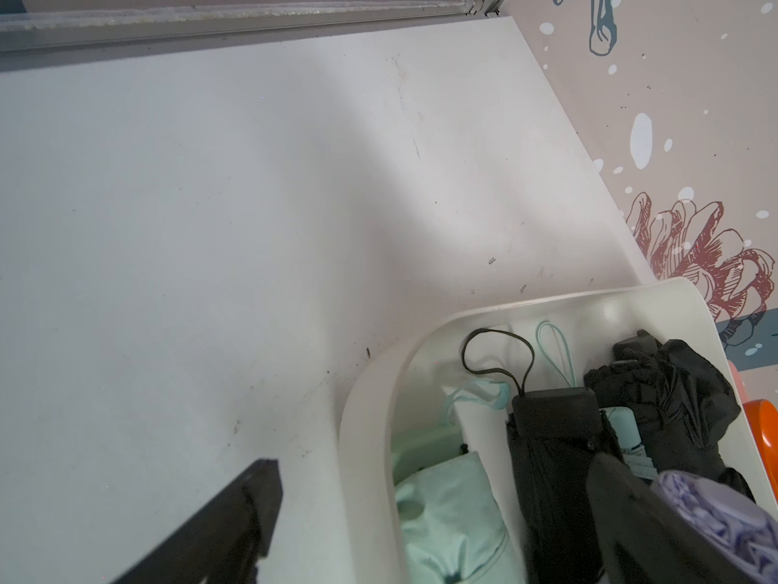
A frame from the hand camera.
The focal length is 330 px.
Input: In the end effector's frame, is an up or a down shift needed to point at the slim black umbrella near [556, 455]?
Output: Down
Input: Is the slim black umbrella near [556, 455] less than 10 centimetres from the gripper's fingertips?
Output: No
